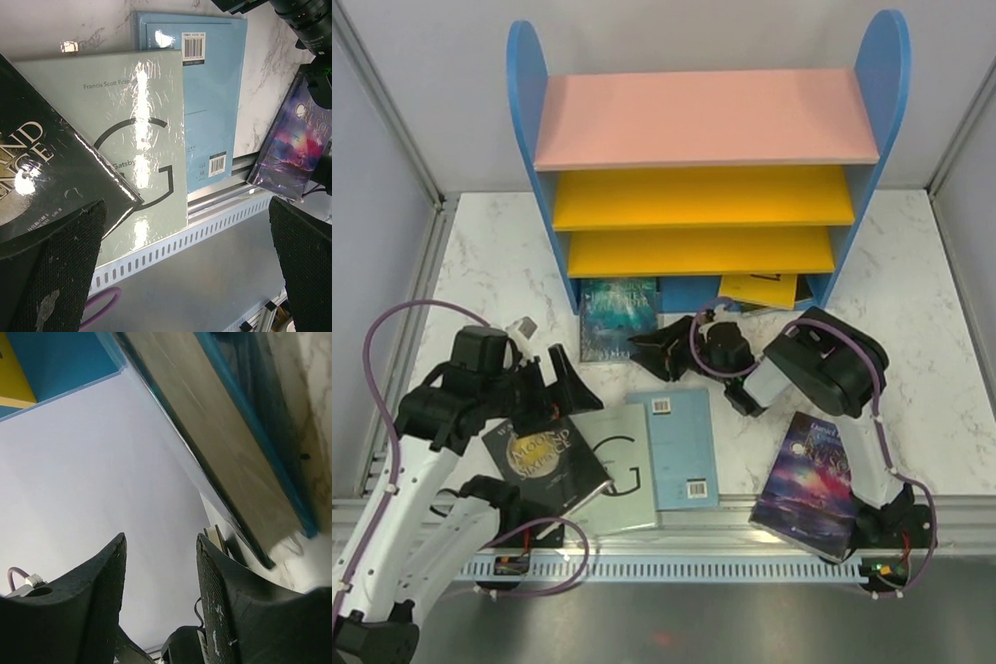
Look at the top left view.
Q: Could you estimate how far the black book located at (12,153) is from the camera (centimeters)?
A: Close to 20.6 centimeters.
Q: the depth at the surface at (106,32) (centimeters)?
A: Close to 24.6 centimeters.
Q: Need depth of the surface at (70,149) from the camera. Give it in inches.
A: Approximately 8.9 inches.
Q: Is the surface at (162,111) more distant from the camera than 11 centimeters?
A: yes
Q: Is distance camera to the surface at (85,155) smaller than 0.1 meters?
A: no
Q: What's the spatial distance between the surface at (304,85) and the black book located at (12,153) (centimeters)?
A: Somewhere around 42.5 centimeters.
